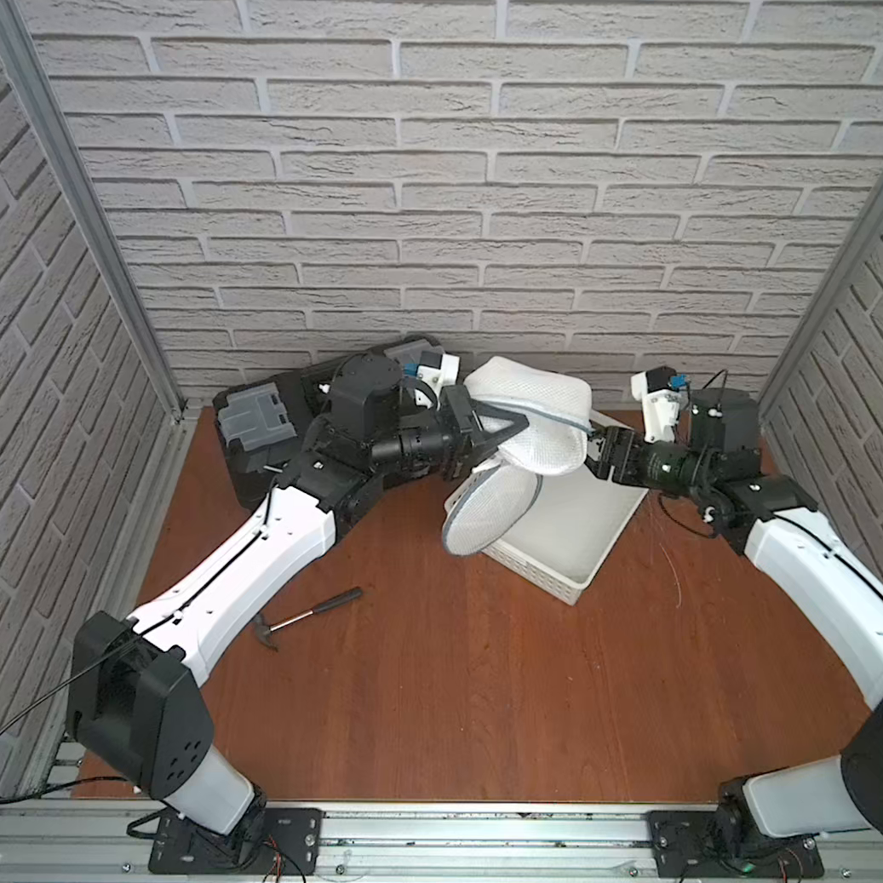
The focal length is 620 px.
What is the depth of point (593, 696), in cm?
87.6
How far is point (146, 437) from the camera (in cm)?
116.7
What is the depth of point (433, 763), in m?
0.821
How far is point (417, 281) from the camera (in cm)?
105.6
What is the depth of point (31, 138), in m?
0.831
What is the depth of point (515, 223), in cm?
97.3
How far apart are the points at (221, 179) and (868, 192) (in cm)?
96.9
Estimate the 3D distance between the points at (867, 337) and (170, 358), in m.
1.212
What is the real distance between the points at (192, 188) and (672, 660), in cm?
100.5
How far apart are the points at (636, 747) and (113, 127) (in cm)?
112.0
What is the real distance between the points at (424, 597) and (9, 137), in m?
0.837
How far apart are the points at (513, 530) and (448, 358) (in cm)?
27.8
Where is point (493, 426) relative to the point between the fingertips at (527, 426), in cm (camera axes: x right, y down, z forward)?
-3.9, 0.0, -0.1
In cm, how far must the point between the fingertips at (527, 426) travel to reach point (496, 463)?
5.9
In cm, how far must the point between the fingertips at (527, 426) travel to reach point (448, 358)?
12.2
